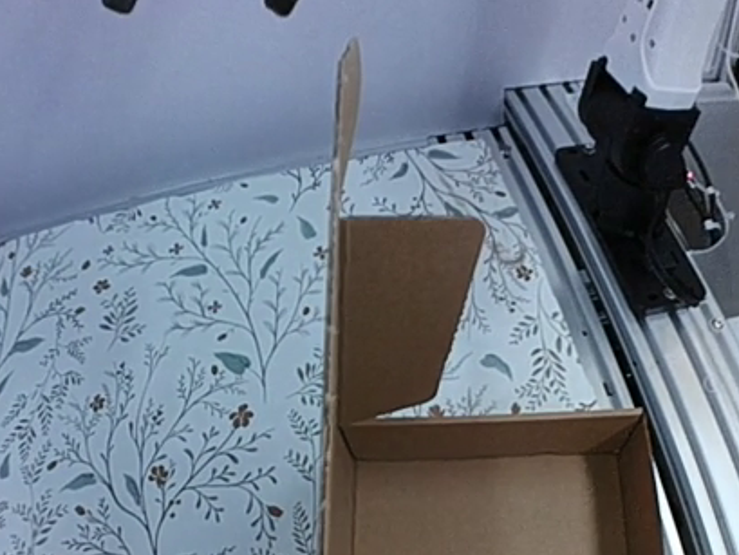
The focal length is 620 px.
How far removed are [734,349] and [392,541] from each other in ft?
1.00

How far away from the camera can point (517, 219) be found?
1.758 feet

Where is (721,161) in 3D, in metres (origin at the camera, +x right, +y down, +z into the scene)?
(0.365, -0.124, 0.563)

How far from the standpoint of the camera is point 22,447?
43.5 centimetres

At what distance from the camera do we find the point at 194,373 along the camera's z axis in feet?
1.53

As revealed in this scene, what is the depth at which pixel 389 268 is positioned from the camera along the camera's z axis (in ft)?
0.75

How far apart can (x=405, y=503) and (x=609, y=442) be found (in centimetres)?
13.8

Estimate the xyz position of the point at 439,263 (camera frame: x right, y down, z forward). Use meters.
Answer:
(0.026, -0.005, 0.230)

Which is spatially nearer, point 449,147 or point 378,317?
point 378,317

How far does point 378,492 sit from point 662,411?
21.3 centimetres

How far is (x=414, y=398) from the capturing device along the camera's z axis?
31.9cm

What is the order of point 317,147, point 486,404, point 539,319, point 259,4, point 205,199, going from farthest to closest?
point 317,147 → point 205,199 → point 259,4 → point 539,319 → point 486,404

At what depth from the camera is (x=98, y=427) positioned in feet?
1.45

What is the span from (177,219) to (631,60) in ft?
1.40

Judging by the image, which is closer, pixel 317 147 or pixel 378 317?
pixel 378 317

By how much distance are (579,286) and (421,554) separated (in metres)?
0.26

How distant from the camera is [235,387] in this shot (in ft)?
1.49

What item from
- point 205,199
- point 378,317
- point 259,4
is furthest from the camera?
point 205,199

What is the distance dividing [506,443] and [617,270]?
195 mm

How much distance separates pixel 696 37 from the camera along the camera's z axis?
35.1cm

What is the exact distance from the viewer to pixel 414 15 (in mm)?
579

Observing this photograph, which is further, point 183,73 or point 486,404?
point 183,73

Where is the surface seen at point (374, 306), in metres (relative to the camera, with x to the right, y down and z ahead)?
(0.002, 0.012, 0.248)
